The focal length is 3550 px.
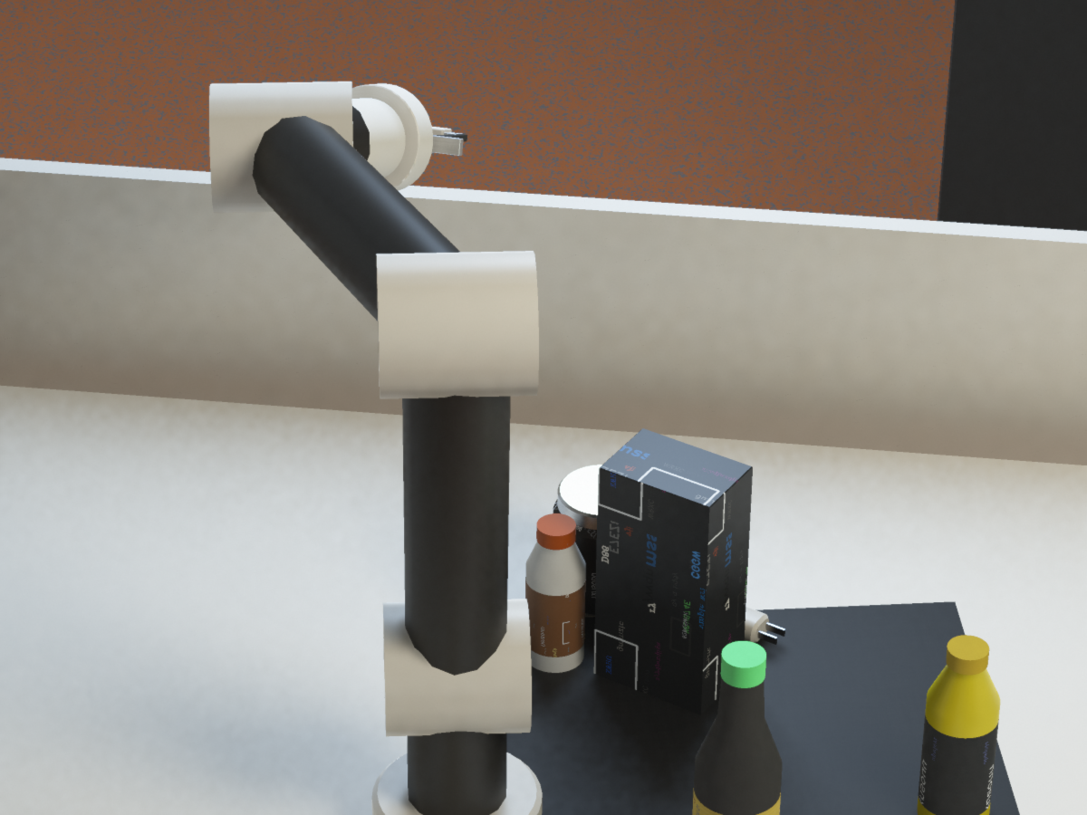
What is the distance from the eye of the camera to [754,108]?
533.9 cm

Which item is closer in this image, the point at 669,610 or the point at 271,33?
the point at 669,610

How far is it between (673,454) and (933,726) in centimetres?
28.7

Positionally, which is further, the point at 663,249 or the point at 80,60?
the point at 80,60

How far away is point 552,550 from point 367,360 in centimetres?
45.2

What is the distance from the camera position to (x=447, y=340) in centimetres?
225.2

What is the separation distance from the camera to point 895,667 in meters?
2.752

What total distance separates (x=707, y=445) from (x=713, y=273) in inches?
5.73

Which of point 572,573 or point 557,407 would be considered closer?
point 572,573

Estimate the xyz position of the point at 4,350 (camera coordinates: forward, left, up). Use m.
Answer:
(3.127, 0.475, 0.050)

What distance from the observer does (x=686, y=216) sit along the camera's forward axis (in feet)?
9.745

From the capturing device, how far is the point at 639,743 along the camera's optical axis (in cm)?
267.1

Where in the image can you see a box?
(670, 567)

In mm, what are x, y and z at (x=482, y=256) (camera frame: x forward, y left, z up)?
(2279, 39, 97)

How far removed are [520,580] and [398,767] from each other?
298mm

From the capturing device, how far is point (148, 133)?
5256 mm

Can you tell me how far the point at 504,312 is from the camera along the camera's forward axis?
2.253 meters

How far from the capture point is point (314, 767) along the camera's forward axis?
2644 millimetres
